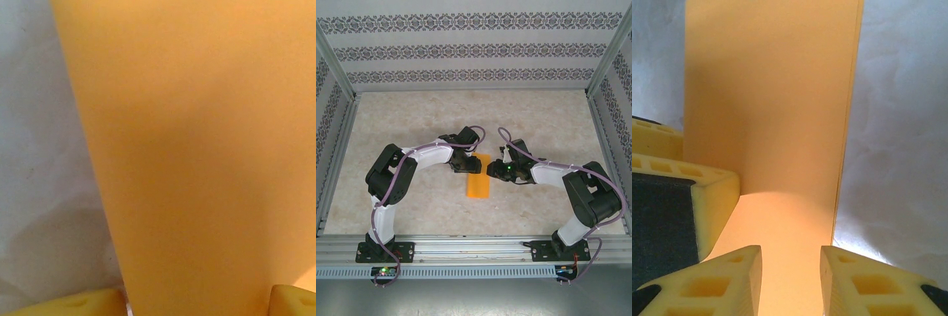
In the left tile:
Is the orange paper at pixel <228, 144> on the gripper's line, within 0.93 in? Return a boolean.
false
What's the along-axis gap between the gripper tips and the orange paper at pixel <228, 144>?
1 cm
